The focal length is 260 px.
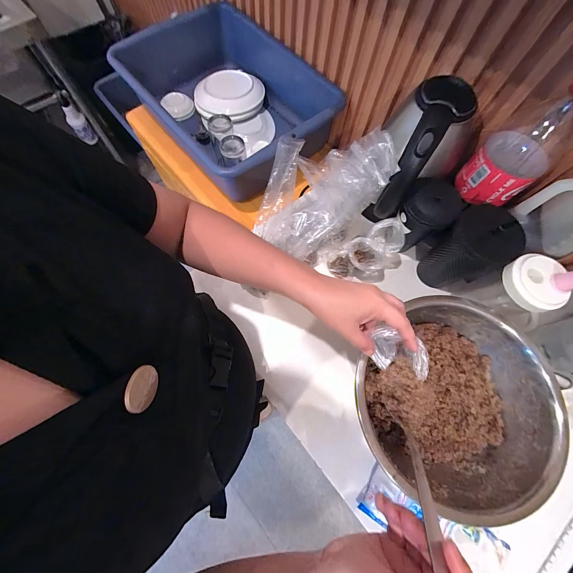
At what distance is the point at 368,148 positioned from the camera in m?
0.420

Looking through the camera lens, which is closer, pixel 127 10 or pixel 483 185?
pixel 483 185

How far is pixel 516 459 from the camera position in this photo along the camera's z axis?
15.05 inches

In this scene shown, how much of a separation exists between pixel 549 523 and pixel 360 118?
849 mm

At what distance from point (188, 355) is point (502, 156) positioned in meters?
0.509

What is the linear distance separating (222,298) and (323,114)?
50.9cm

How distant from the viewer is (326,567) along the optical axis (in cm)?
19.8

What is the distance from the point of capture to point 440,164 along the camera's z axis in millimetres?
473

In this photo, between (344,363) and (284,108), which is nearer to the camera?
(344,363)

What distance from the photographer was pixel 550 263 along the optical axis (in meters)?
0.373

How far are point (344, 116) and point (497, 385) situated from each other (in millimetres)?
656

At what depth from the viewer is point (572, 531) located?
40.4 centimetres

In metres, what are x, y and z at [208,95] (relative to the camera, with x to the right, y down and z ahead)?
(-0.210, -0.515, 0.710)

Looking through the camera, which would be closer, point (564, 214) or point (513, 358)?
point (564, 214)

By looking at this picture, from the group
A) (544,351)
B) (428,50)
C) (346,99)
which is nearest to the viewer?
(544,351)

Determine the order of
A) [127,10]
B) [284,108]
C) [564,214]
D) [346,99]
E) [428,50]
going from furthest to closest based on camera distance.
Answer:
[127,10] → [284,108] → [346,99] → [428,50] → [564,214]

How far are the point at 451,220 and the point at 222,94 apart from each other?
71.3 centimetres

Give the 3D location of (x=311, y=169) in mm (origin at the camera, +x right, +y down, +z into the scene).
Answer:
(42, -194, 435)

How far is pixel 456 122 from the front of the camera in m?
0.388

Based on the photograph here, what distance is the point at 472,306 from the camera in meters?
0.414

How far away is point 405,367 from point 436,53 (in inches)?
21.70

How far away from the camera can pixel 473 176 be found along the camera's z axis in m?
0.426

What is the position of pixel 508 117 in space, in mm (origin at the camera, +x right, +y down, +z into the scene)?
(358, -272, 423)
